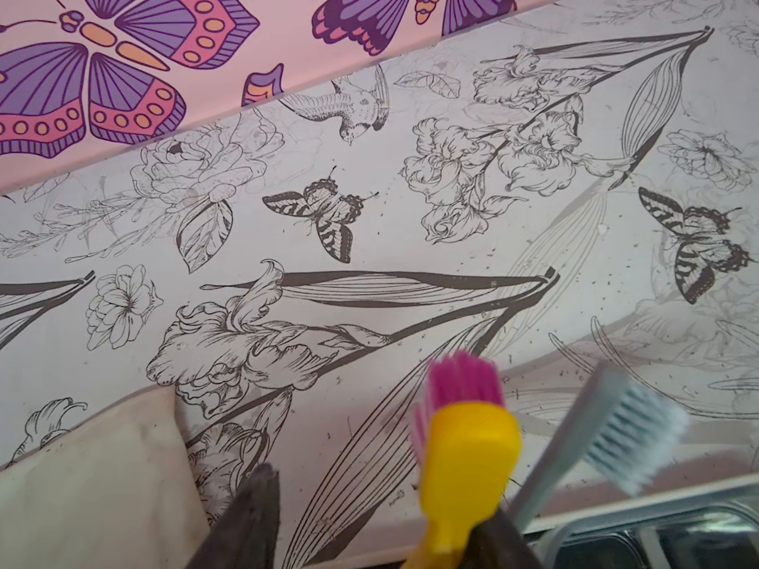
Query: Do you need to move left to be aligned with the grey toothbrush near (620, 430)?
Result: No
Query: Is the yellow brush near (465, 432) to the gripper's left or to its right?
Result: Right
